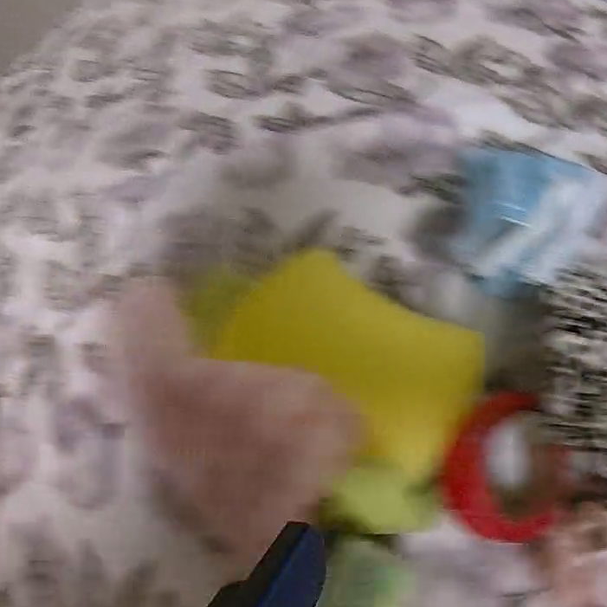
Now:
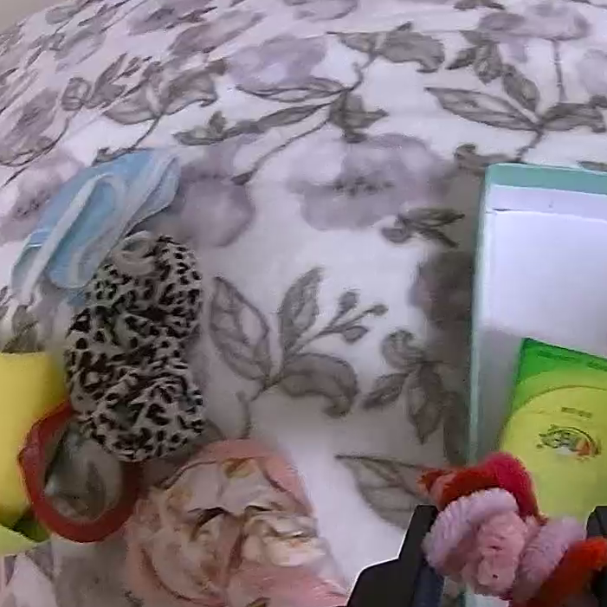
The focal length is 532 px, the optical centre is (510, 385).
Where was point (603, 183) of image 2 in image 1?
out of view
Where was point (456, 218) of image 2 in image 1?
out of view
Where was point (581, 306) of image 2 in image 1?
out of view
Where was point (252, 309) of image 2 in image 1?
out of view
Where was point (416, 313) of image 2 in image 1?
out of view
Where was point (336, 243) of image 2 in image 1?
out of view
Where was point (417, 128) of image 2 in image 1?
out of view
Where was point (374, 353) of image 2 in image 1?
out of view
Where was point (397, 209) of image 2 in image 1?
out of view
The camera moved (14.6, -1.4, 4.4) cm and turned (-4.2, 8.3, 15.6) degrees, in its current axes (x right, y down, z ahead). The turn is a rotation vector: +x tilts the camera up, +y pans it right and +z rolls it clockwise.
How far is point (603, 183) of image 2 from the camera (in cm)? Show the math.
Same point in image 1: out of view, so can't triangulate
Estimated depth ~ 21.2 cm
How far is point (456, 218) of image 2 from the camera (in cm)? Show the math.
Same point in image 1: out of view, so can't triangulate
Estimated depth ~ 22.9 cm
